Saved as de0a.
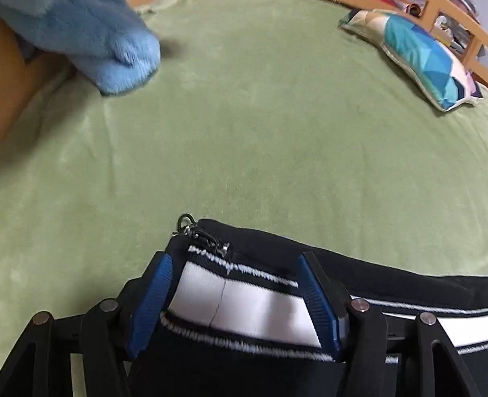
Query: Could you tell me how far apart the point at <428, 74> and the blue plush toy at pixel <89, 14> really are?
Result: 55.9cm
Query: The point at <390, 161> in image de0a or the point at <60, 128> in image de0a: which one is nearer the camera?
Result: The point at <60, 128> in image de0a
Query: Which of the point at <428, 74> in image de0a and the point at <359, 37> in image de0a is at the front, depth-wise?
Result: The point at <428, 74> in image de0a
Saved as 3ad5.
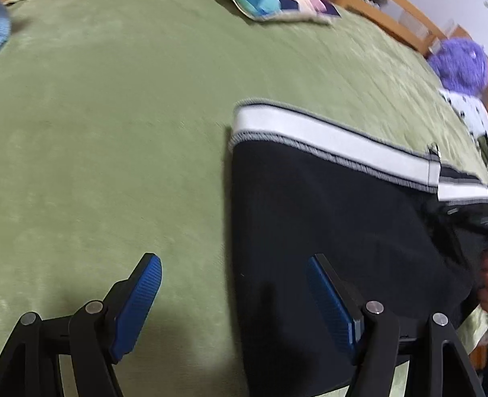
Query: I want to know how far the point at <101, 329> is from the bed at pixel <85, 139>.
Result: 19.3cm
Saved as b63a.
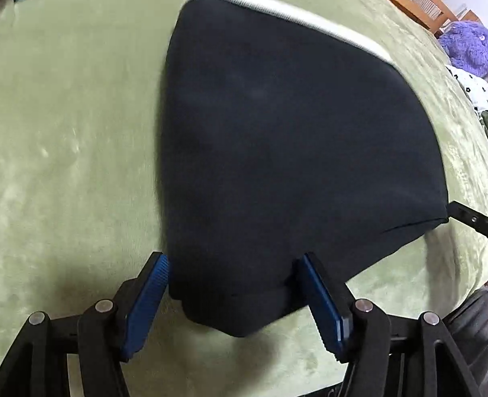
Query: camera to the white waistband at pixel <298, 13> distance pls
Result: 21.5cm
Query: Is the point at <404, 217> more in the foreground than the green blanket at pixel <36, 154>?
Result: No
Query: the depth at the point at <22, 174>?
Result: 13.3cm
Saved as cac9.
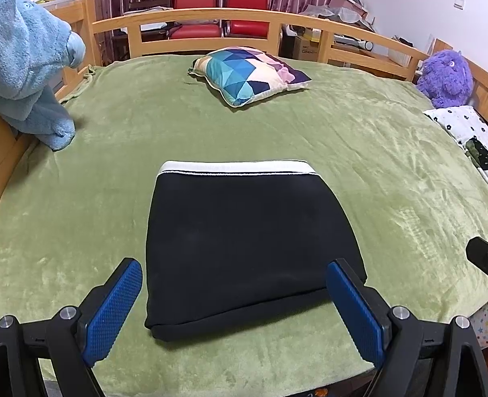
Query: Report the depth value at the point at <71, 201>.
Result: 42.8cm
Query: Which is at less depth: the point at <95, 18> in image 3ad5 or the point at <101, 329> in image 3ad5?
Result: The point at <101, 329> in image 3ad5
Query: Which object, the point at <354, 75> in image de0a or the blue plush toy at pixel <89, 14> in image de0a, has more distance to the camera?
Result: The point at <354, 75> in image de0a
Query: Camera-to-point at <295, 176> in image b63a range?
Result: 15.7cm
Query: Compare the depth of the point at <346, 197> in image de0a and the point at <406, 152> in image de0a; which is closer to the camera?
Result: The point at <346, 197> in image de0a
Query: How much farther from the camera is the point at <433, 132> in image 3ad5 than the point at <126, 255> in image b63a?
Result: 33.7cm
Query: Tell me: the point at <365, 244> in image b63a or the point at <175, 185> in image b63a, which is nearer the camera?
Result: The point at <175, 185> in image b63a
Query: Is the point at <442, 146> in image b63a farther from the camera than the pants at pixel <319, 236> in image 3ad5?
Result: Yes
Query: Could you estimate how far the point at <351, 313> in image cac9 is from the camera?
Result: 9.1cm
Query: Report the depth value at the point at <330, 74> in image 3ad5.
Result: 39.9cm
